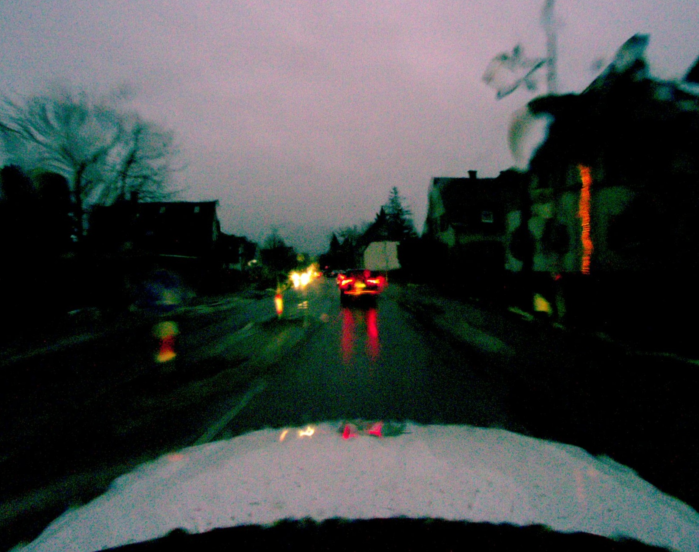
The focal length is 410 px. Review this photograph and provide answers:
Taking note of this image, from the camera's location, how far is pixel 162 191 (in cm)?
2213

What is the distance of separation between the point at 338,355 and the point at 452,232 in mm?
31273

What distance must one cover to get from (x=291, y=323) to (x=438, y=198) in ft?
105

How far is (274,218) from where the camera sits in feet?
39.5

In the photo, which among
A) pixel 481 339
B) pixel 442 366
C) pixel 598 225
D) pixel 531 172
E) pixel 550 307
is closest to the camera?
pixel 442 366

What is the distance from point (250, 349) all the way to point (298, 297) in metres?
3.94

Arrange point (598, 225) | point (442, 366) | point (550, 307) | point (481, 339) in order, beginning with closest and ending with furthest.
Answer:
1. point (442, 366)
2. point (481, 339)
3. point (550, 307)
4. point (598, 225)

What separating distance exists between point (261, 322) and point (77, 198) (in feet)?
50.6

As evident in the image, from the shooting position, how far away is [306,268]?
12.2 meters

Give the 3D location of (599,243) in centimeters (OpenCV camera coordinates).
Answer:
(1016, -130, 1645)

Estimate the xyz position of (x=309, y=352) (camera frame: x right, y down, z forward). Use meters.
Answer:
(-0.76, 1.42, 7.79)

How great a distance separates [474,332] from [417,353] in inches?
108

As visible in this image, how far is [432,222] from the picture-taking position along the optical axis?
43.0 meters

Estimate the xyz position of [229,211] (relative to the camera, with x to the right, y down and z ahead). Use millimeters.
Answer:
(-1666, -885, 5761)

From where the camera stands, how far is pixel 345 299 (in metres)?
19.0

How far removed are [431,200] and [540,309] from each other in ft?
109

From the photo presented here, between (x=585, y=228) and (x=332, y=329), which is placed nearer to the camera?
(x=332, y=329)

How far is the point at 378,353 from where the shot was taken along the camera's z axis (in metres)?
7.51

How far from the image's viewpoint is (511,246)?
79.5 ft

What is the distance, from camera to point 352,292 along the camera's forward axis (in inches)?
742

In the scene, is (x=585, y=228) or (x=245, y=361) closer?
(x=245, y=361)

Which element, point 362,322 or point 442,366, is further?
point 362,322

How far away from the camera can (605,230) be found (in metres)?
16.5
